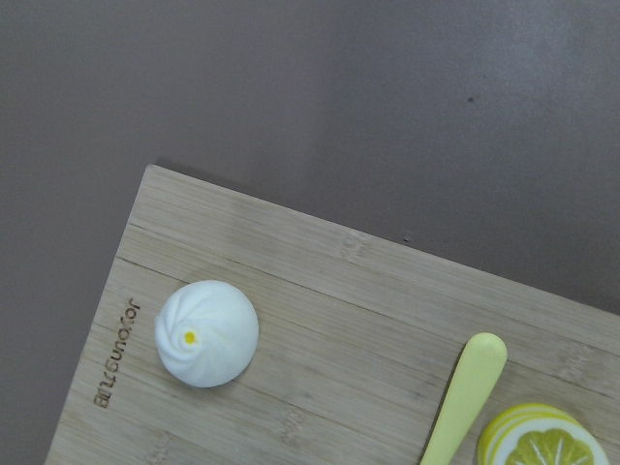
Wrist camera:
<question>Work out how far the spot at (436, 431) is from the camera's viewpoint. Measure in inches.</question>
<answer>Its depth is about 9.5 inches.</answer>
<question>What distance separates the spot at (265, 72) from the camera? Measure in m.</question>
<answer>It's 0.301 metres away.</answer>
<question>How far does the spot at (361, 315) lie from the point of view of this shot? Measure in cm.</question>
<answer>25.9 centimetres from the camera.</answer>
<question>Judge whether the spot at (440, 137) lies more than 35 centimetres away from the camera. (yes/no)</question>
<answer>No.</answer>
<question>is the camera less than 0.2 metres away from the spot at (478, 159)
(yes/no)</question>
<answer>No.</answer>
